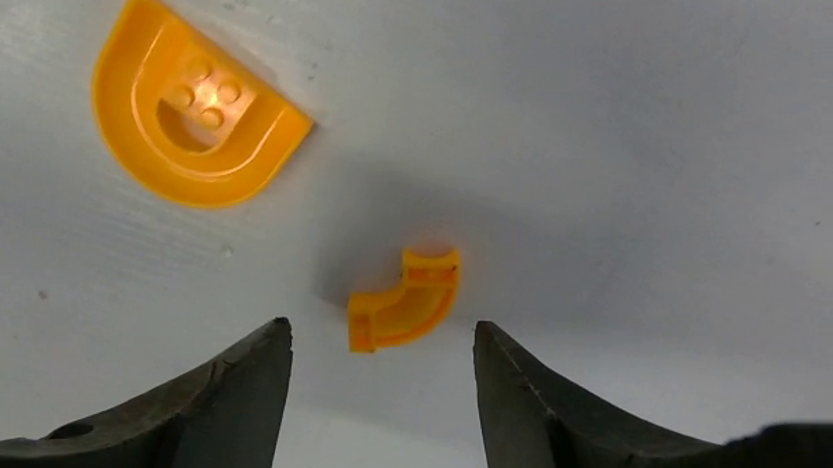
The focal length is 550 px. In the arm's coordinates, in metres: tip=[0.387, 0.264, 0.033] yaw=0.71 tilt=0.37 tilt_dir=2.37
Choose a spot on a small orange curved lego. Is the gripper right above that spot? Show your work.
Small orange curved lego: pixel (406, 300)
Where the gripper would land: (384, 306)
Offset right in the image: about 0.006 m
Offset up in the image: about 0.001 m
Image right, in the arm's axes = (cos(yaw), sin(yaw)) = (cos(0.71), sin(0.71)) = (0.758, 0.652)
Image up, in the arm's axes = (-sin(yaw), cos(yaw)) = (-0.652, 0.758)
Move = offset right * image right + offset up * image up = 0.006 * (0.758, 0.652) + 0.001 * (-0.652, 0.758) = (0.004, 0.005) m
Goal = tip + move = (0.387, 0.264) + (0.004, 0.005) = (0.391, 0.269) m
Distance to move = sqrt(0.004^2 + 0.005^2) = 0.006 m
Lined up (within 0.02 m)? 0.006 < 0.02, so yes
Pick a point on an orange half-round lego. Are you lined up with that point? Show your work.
Orange half-round lego: pixel (188, 106)
Where the gripper would land: (384, 306)
Offset right in the image: about -0.045 m
Offset up in the image: about 0.060 m
Image right, in the arm's axes = (cos(yaw), sin(yaw)) = (cos(0.71), sin(0.71)) = (0.758, 0.652)
Image up, in the arm's axes = (-sin(yaw), cos(yaw)) = (-0.652, 0.758)
Move = offset right * image right + offset up * image up = -0.045 * (0.758, 0.652) + 0.060 * (-0.652, 0.758) = (-0.073, 0.016) m
Goal = tip + move = (0.387, 0.264) + (-0.073, 0.016) = (0.314, 0.280) m
Distance to move = sqrt((-0.073)^2 + 0.016^2) = 0.075 m
Lined up (within 0.02 m)? 0.075 >= 0.02, so no
